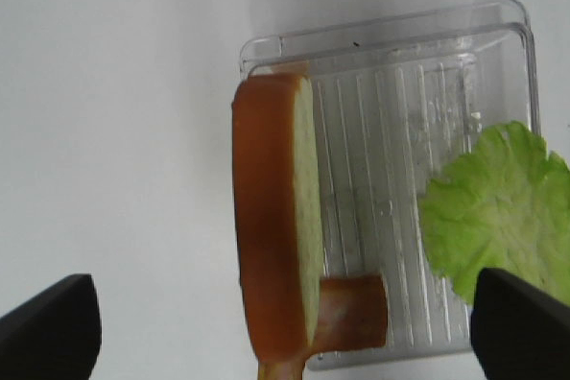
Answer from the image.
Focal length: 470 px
In normalised coordinates running from -1 at the left edge to +1 at the right edge, is the lettuce's horizontal coordinate positive or negative?
1: negative 2: positive
Answer: 2: positive
A hand sweeping in sideways from the left side of the frame would come level with which one first, the bent brown bacon strip or the lettuce?
1: the bent brown bacon strip 2: the lettuce
Answer: 1: the bent brown bacon strip
In a top-to-bottom list of what's in the photo, would the lettuce be placed after the bent brown bacon strip?
1: no 2: yes
Answer: 1: no
